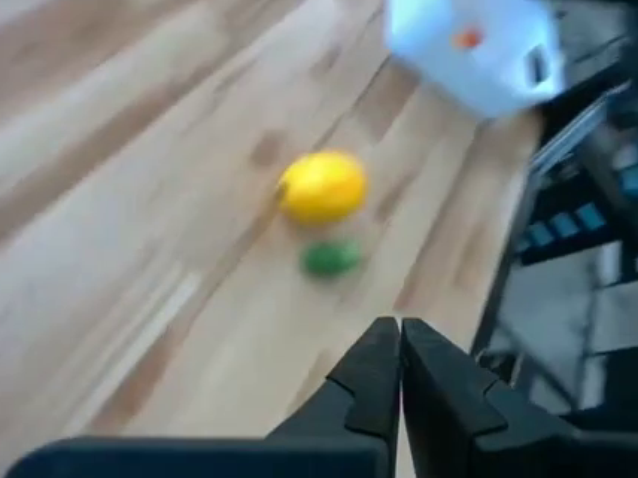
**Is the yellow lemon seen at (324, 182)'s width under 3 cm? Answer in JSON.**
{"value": false}

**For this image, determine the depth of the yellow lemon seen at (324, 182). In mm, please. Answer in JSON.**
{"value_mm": 325}

